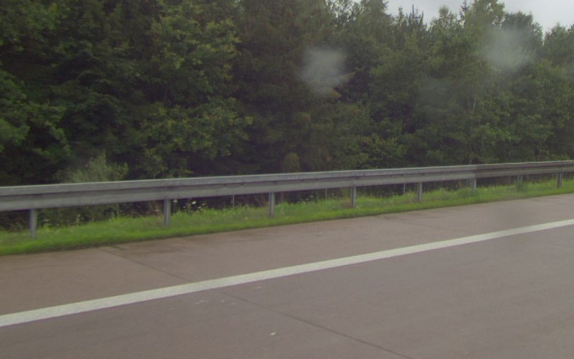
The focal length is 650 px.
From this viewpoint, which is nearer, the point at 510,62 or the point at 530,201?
the point at 530,201

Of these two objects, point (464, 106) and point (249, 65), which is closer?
point (249, 65)

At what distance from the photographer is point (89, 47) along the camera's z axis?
77.9 feet

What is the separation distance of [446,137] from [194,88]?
23.1m

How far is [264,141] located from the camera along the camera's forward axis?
29.3 m

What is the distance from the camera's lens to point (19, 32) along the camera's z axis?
23.8 m

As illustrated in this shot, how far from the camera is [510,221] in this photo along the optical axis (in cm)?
1080

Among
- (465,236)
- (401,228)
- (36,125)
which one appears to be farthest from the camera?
(36,125)

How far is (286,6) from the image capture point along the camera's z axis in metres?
31.6

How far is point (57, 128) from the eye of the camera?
21.7 meters

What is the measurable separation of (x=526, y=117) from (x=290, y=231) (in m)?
33.6

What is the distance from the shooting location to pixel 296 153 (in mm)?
28432

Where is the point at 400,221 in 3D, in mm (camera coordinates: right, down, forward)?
(1909, 674, 10815)

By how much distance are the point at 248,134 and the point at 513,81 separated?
67.4 ft

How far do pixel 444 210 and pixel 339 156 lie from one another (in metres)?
19.1

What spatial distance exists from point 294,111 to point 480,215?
19.5 m

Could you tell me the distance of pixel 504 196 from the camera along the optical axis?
14.6 meters

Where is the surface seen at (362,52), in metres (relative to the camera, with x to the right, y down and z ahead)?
(4.79, -7.69, 40.49)

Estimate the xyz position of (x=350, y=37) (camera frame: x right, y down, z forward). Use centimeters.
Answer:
(412, -887, 4134)

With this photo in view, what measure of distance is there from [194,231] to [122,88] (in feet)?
52.4

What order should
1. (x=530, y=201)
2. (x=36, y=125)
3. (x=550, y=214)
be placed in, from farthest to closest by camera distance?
(x=36, y=125) > (x=530, y=201) > (x=550, y=214)

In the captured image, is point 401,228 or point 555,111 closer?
point 401,228

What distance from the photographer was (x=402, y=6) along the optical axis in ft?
163
